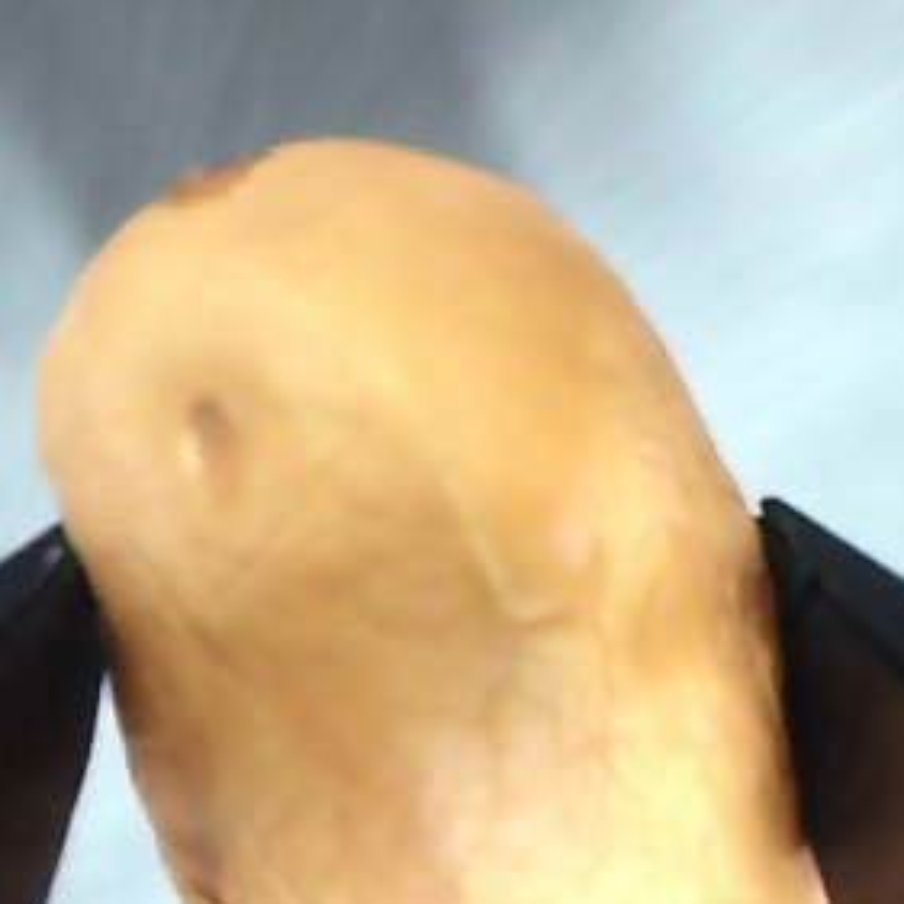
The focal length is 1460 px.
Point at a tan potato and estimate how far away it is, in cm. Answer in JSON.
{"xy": [413, 529], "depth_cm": 9.6}
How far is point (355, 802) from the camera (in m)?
0.100
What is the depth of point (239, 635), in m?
0.102
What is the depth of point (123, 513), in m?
0.106
